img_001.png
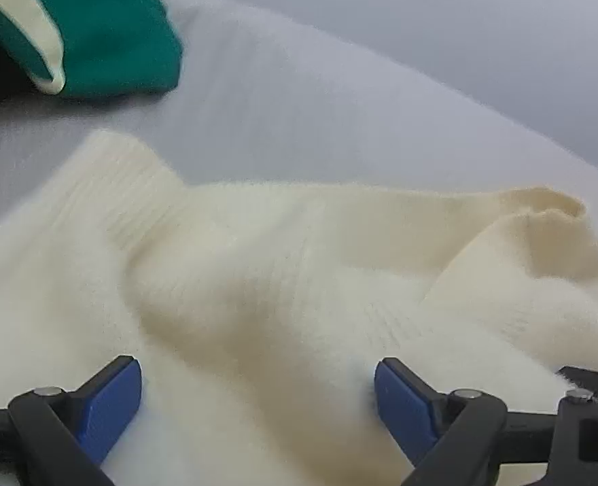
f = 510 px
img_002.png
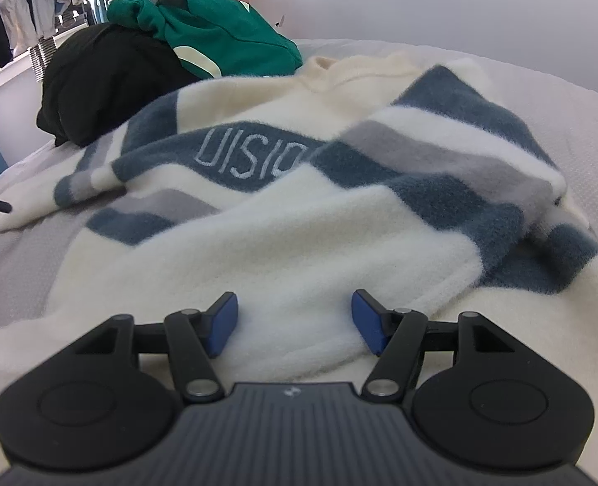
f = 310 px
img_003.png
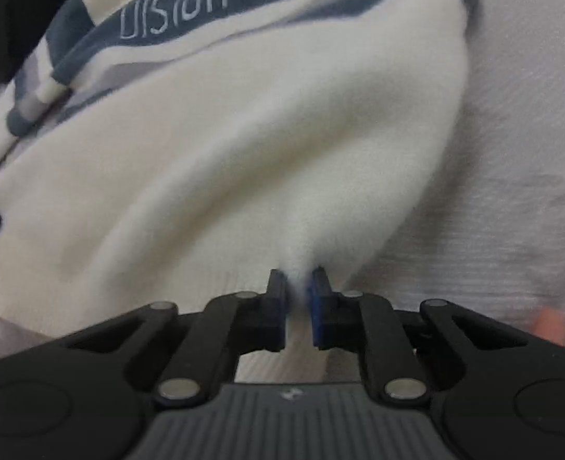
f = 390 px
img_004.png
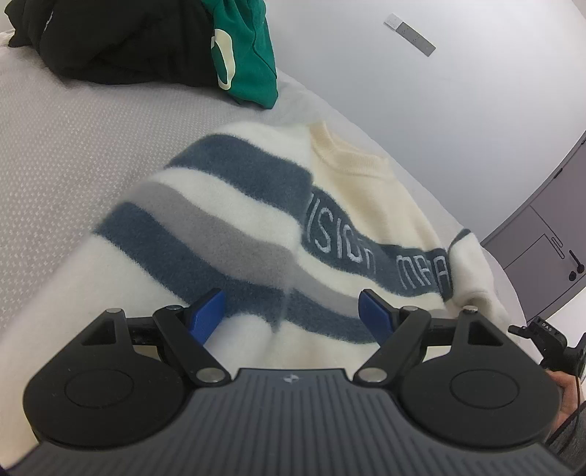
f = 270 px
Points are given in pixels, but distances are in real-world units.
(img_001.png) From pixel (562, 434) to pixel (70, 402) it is ninety-nine millimetres.
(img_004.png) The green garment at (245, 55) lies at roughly four hundred nine millimetres from the camera.
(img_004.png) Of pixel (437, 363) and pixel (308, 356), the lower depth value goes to pixel (437, 363).
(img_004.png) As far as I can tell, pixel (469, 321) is eighty-four millimetres from the camera.
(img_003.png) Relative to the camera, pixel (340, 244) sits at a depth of one hundred forty-five millimetres.
